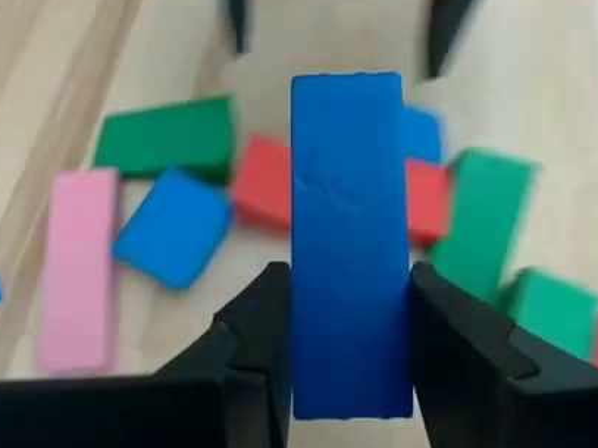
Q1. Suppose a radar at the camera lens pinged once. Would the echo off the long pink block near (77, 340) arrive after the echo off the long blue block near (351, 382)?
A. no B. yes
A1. B.

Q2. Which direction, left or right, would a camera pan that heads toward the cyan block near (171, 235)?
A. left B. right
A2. A.

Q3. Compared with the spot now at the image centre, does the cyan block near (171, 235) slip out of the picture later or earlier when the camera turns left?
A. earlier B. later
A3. B.

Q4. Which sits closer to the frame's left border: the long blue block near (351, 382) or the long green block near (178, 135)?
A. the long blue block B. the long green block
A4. B.

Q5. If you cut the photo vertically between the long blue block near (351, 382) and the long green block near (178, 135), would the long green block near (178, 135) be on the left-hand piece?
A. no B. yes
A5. B.

